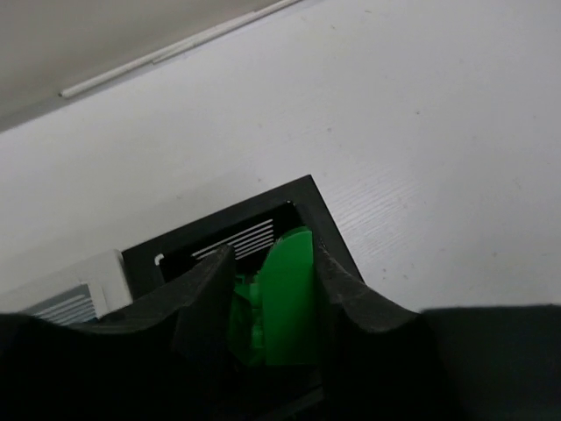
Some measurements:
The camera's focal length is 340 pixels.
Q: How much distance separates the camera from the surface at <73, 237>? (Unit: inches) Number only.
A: 12.1
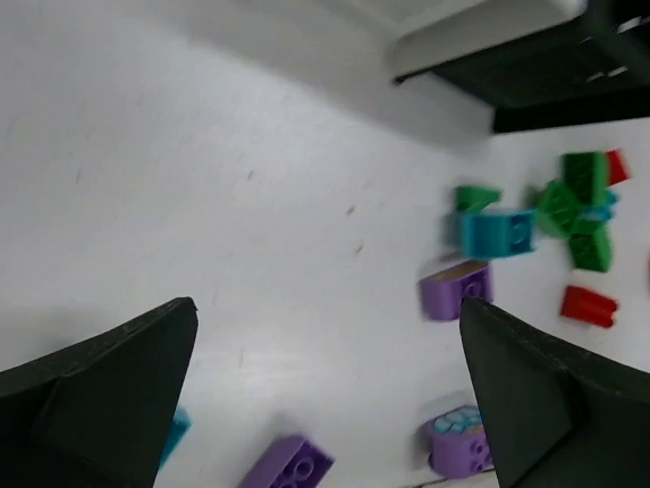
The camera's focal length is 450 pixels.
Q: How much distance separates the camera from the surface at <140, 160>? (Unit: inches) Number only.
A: 9.0
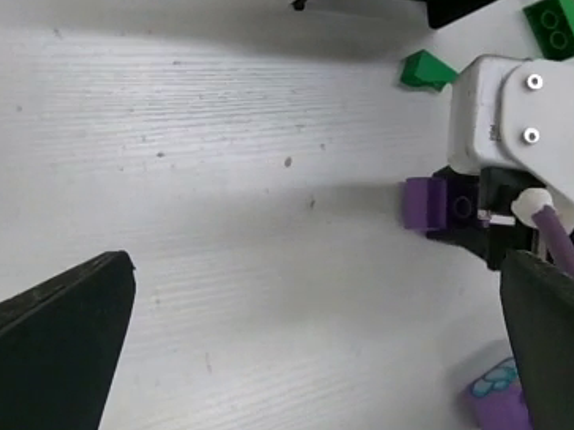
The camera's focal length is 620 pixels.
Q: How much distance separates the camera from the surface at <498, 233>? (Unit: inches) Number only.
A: 10.4
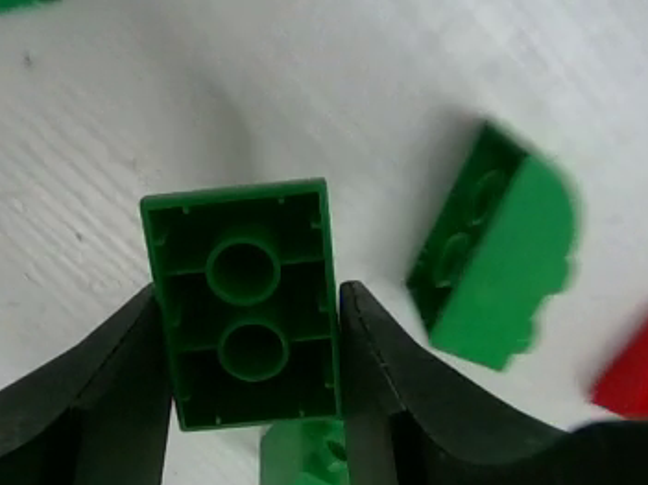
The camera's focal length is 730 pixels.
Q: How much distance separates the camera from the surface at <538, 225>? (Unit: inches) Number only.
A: 6.0
